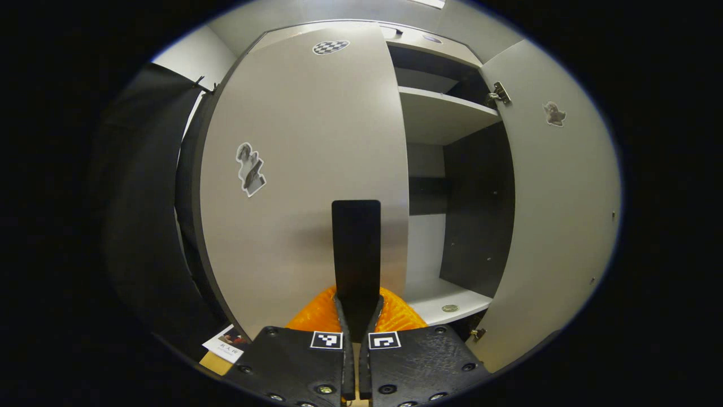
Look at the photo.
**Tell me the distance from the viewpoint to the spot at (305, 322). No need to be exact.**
0.08 m

